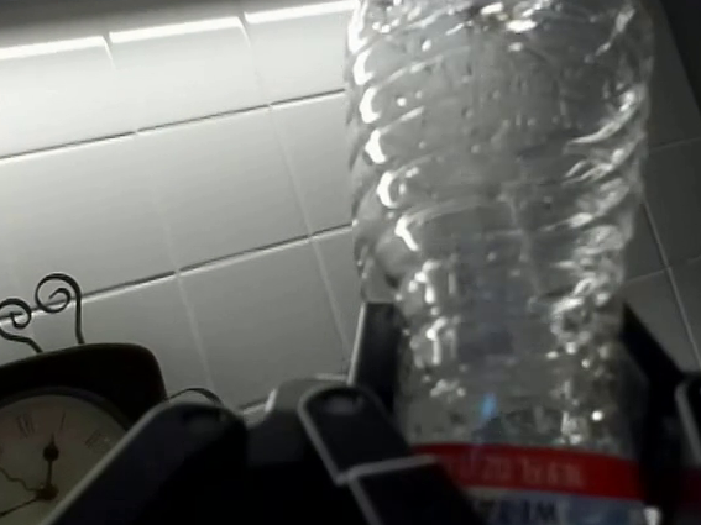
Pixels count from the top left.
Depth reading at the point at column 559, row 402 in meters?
0.132 m
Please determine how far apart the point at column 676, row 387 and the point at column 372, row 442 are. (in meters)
0.049 m
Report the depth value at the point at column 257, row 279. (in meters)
0.729 m
